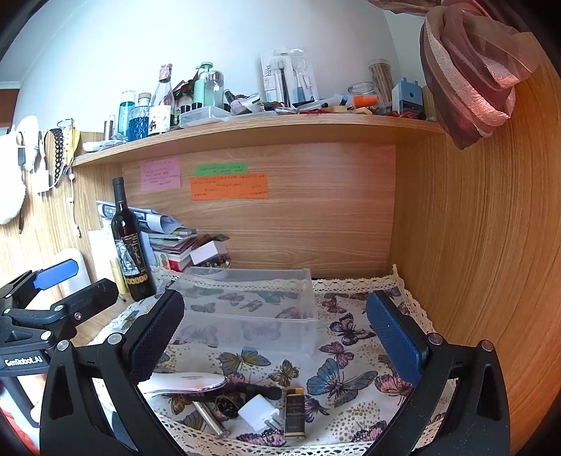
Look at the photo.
(1) Say how far the white plug adapter at (258, 410) is from the white foot file at (186, 382). Give it in centimeters. Digits only.
Solution: 9.7
(2) Give me the depth of the black handle at (252, 389). Give it in centimeters. Digits only.
Solution: 21.5
(3) Could you work out the distance between the black handle at (252, 389) and the small black box at (293, 414), in centimeters? Digits only.
Solution: 6.0
(4) Say the depth of the spot at pixel (267, 188). Give it in centimeters. Digits only.
Solution: 51.2
(5) From this vantage point, how far off is the white foot file at (186, 382), in centimeters? Digits only.
Solution: 20.5
(6) Order the small black box at (293, 414) and the spot at pixel (309, 392) by distance to the camera: which is closest?
Solution: small black box at (293, 414)
